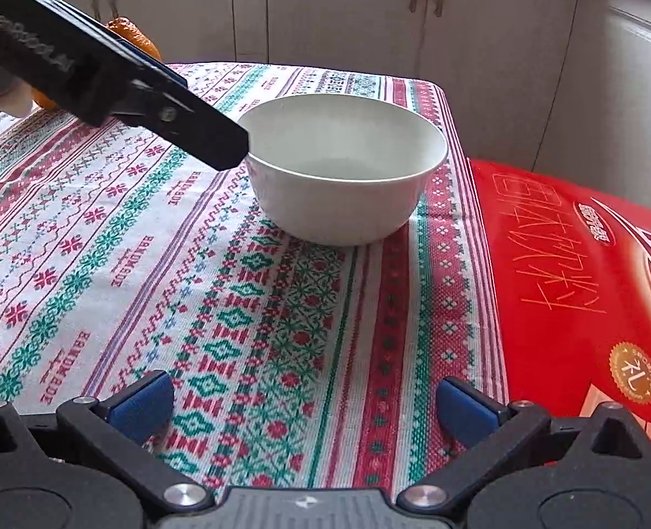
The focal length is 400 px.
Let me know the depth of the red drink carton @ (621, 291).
~21.8 centimeters
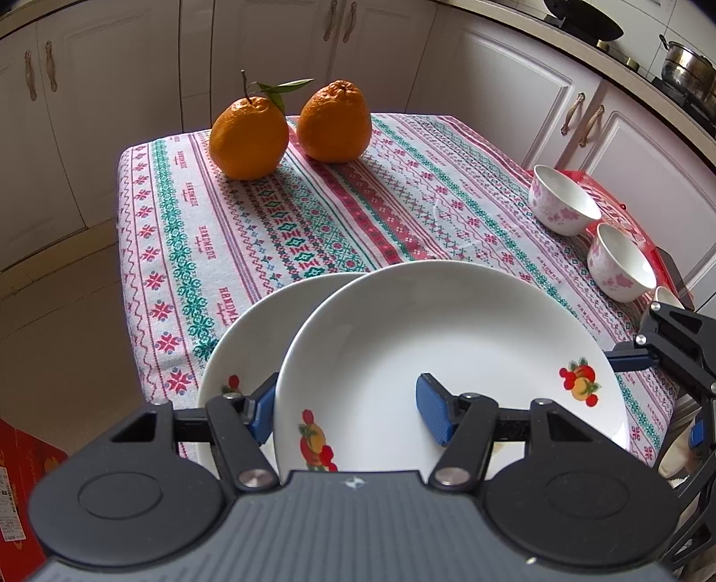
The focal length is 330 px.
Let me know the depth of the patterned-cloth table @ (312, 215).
~28.9 centimeters
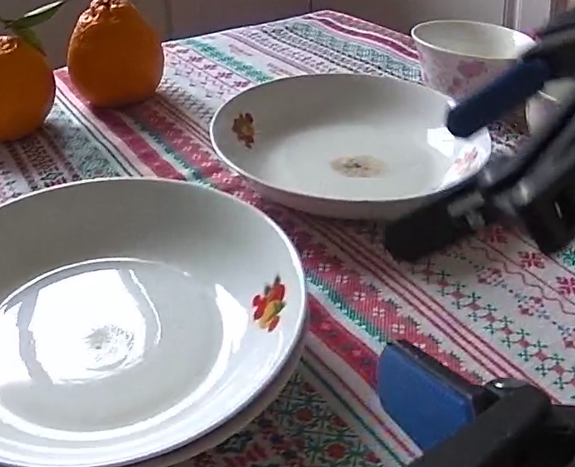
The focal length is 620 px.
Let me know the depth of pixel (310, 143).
~44.0 centimeters
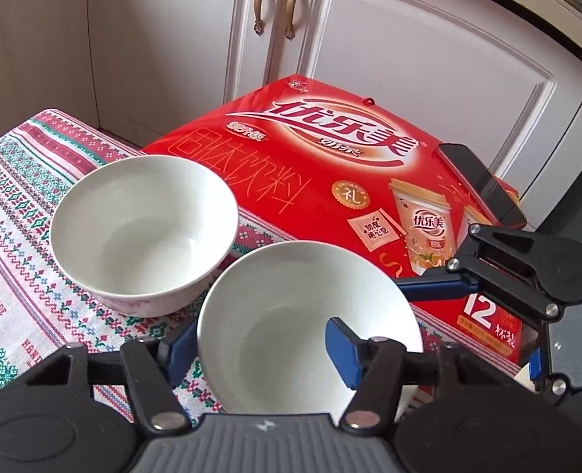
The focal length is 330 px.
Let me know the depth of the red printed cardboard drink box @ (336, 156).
~36.1 centimeters
